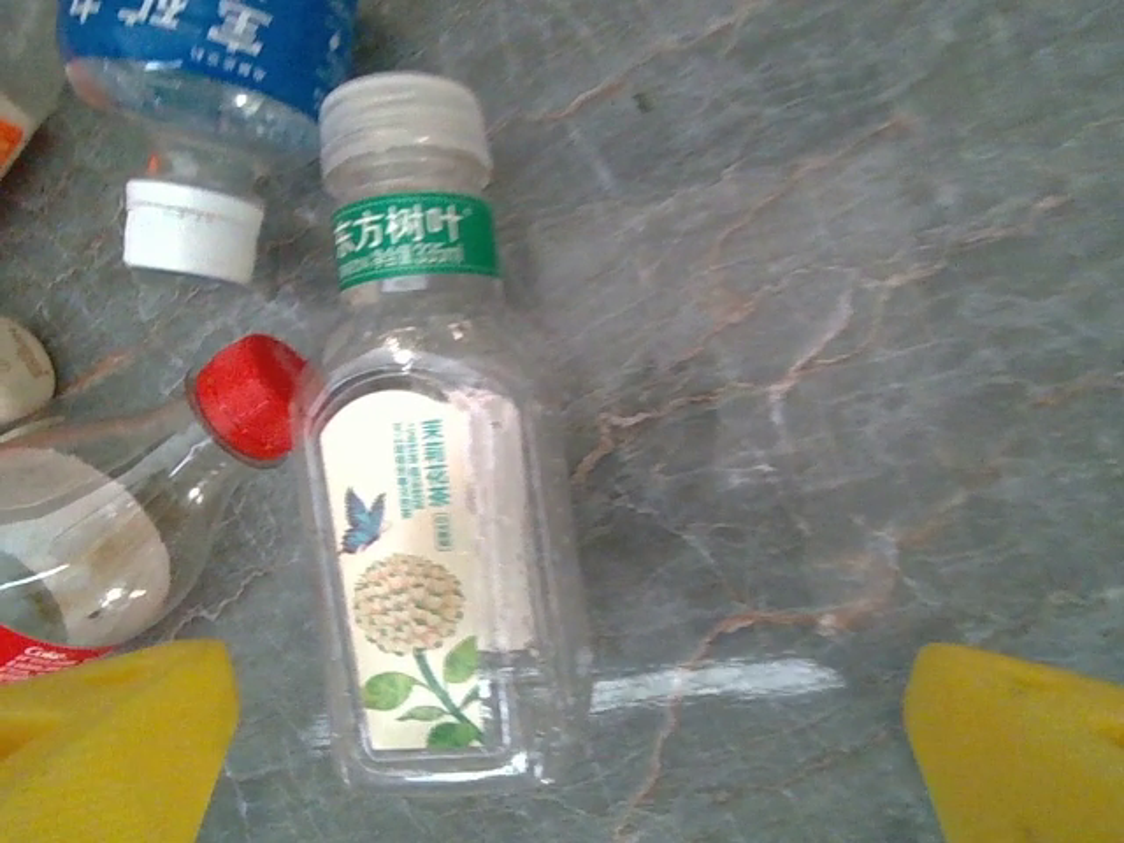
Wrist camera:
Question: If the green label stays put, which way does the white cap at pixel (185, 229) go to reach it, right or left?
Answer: right

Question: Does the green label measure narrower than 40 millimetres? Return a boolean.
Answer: true

